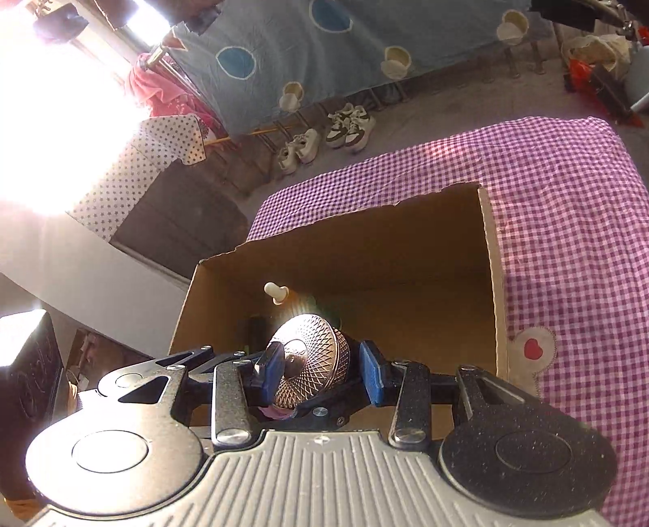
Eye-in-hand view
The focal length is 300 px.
> camera distance: pixel (132, 253) less than the purple checked cloth near (568, 251)? Format: JSON
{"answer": false}
> For pixel (557, 285) and pixel (136, 77), which is farther from the camera? Format: JSON
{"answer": "pixel (136, 77)"}
> depth from camera for pixel (434, 135)
(in millimeters) Format: JSON
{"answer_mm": 1075}
> Figure out whether pixel (320, 372) or pixel (529, 384) is nearer the camera. Format: JSON
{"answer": "pixel (320, 372)"}
> At what distance from the camera does pixel (544, 198) appear? (in millimeters) Format: JSON
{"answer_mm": 239}
> distance from the purple checked cloth near (568, 251) to pixel (529, 384)? (in millimeters) Format: JSON
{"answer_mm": 123}
> Please determine how far apart pixel (434, 135) and pixel (544, 198) are. (in millimeters) Format: JSON
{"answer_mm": 996}
